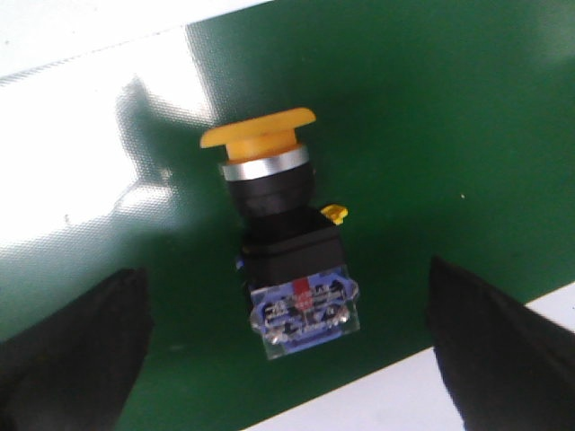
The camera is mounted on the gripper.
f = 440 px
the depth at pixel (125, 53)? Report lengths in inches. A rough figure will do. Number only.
6

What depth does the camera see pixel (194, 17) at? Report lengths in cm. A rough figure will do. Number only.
17

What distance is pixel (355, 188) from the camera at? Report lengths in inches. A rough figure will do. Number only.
7

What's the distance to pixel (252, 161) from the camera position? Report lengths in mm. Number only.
140

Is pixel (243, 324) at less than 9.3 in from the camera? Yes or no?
Yes.

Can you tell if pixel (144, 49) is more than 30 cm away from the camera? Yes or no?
No.

